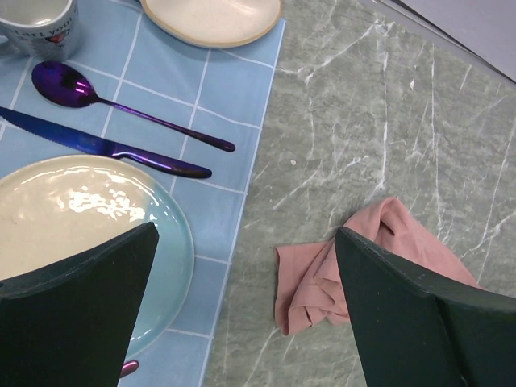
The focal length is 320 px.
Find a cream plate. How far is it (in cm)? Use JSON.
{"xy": [205, 23], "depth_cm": 36.5}
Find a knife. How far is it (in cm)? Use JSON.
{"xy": [86, 143], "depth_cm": 31.9}
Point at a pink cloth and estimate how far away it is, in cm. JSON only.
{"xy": [310, 296], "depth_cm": 36.2}
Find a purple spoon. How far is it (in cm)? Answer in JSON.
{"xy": [58, 82], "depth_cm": 29.3}
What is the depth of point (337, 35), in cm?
45.0
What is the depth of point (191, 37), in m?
0.337
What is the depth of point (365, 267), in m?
0.110
